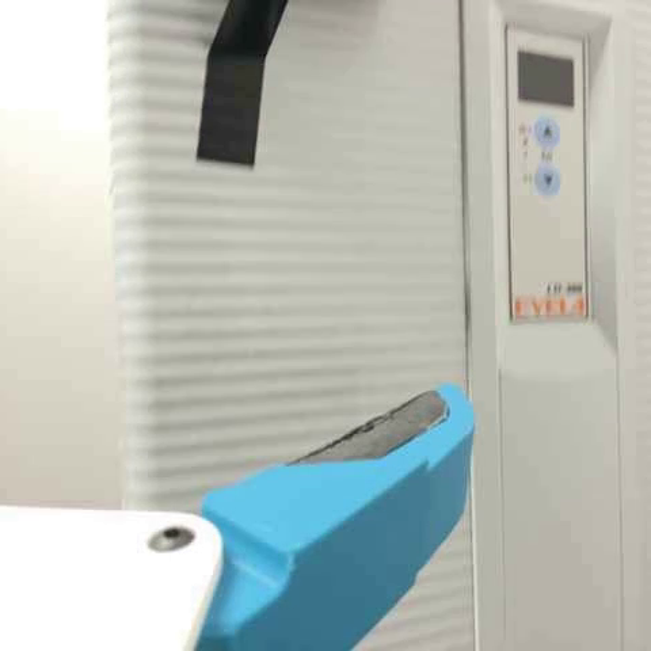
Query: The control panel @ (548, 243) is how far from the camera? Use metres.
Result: 0.240m
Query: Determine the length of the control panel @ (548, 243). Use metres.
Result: 0.111m
